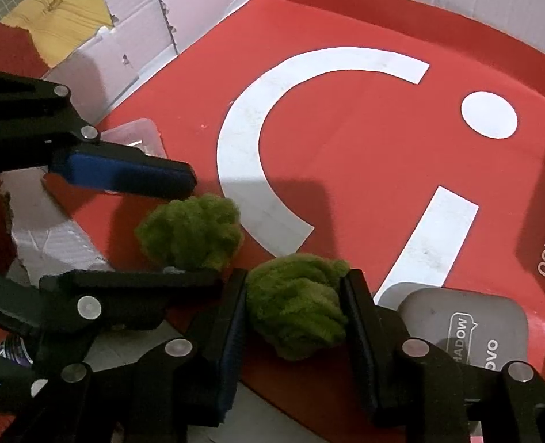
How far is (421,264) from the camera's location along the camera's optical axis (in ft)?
0.438

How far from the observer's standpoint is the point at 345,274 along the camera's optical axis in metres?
0.114

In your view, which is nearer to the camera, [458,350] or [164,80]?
[458,350]

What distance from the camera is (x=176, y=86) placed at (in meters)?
0.199

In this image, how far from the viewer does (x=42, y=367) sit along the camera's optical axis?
0.074 metres

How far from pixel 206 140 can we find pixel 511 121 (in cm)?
16.2

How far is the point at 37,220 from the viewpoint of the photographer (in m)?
0.139

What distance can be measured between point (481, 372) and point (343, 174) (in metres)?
0.106

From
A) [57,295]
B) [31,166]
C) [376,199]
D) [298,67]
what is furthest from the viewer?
[298,67]

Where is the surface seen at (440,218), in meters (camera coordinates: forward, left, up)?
(0.141, -0.071, 0.001)

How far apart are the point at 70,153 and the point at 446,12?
202 millimetres

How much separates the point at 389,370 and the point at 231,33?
220 mm

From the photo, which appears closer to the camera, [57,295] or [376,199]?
[57,295]

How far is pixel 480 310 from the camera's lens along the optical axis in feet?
0.326

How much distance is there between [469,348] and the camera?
0.094 m

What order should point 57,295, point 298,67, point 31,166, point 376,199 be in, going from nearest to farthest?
point 57,295 < point 31,166 < point 376,199 < point 298,67

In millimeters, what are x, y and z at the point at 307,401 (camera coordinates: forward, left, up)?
(115, -12, -64)

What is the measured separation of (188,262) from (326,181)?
0.071 m

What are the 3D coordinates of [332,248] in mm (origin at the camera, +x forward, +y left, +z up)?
(143, -24, -11)

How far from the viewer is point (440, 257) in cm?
13.3

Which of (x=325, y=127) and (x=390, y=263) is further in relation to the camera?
(x=325, y=127)

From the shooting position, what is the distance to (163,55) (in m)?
0.211

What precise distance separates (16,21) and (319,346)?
20.80 inches
